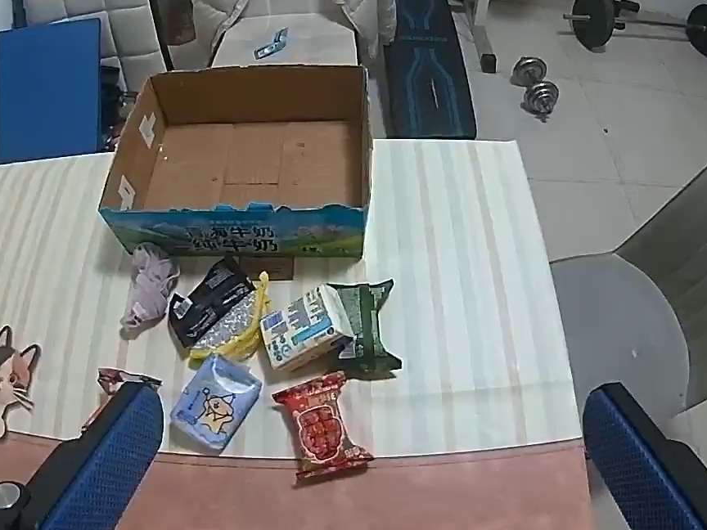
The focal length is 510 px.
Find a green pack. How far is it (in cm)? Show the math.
Position in the image: (367, 329)
Edge pixels: (362, 283), (370, 380)
Size in the image = √((370 - 362)² + (380 - 283)²) = 97 px
Real size ≈ 11.3 cm
Distance = focal length × real size / size in the image = 510 × 11.3 / 97 = 59.4 cm
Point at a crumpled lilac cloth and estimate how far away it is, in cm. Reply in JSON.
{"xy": [150, 286], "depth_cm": 57.8}
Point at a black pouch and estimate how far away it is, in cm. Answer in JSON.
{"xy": [210, 309], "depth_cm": 57.8}
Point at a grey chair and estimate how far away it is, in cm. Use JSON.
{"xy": [705, 275], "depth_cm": 83.6}
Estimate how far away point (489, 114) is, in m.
1.810
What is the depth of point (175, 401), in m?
0.539
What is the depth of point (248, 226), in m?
0.577
